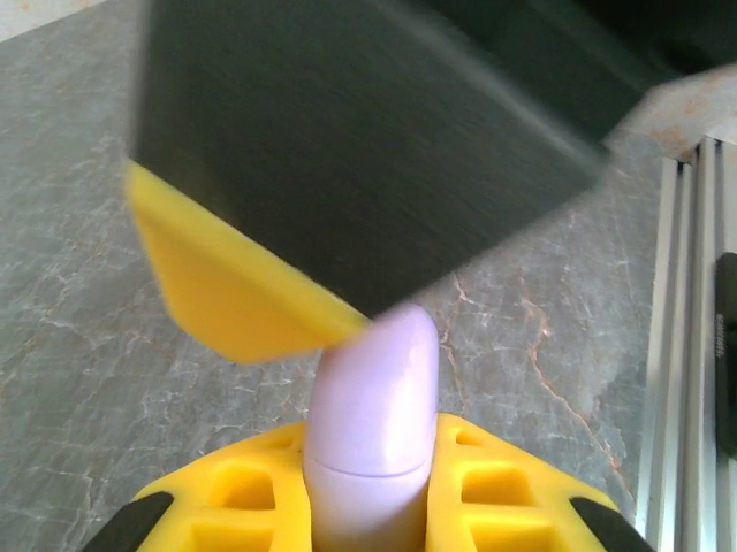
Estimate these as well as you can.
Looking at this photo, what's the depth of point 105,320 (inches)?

11.8

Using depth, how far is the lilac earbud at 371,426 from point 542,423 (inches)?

10.4

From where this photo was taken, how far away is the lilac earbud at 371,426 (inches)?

2.5

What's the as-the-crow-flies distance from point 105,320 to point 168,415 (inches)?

3.3

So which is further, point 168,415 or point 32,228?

point 32,228

